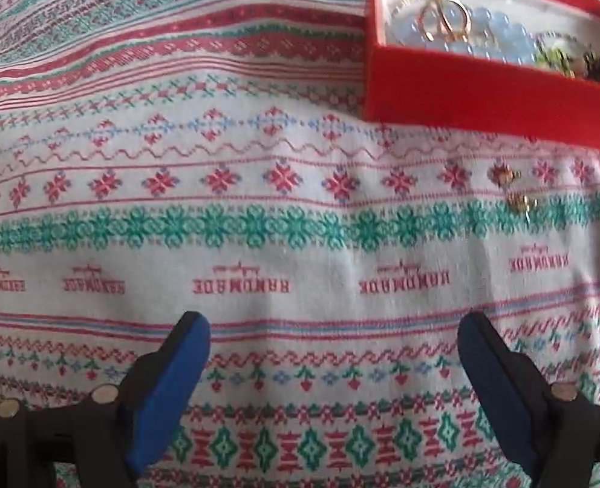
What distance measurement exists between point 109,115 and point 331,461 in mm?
197

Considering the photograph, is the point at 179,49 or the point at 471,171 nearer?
the point at 471,171

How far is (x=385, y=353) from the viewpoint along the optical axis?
0.14m

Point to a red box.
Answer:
(499, 106)

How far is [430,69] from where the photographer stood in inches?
5.78

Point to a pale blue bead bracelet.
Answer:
[499,33]

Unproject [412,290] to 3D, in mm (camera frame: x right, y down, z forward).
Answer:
(49, 21, 157)

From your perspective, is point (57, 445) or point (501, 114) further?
point (501, 114)

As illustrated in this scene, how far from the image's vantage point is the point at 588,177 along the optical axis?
0.545ft

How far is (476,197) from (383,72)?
0.08 metres

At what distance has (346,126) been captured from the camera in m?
0.18

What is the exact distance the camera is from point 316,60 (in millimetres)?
204

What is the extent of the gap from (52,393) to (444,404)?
0.17 m

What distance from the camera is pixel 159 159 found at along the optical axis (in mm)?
170

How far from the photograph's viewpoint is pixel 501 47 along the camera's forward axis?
6.26 inches

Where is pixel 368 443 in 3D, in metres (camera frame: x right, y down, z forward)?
(0.025, 0.077, 0.126)

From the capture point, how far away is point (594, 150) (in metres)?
0.18

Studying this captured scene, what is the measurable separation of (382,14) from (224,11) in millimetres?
109
